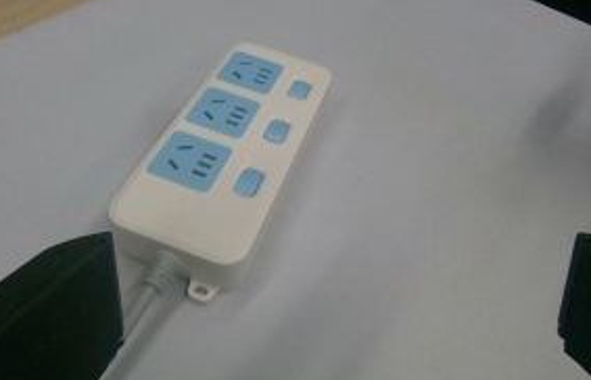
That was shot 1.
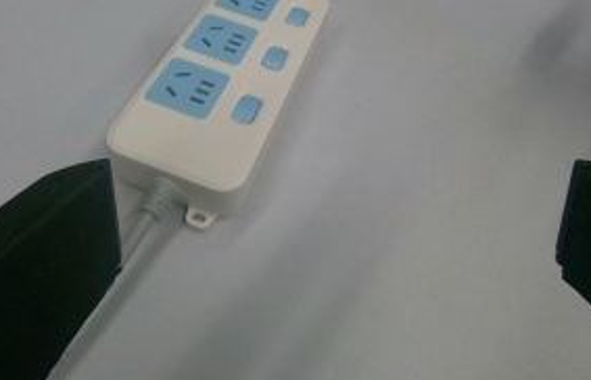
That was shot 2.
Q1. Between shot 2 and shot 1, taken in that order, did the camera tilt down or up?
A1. Up.

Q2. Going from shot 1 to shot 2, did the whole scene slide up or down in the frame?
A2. Up.

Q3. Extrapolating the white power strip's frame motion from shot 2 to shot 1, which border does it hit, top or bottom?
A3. Bottom.

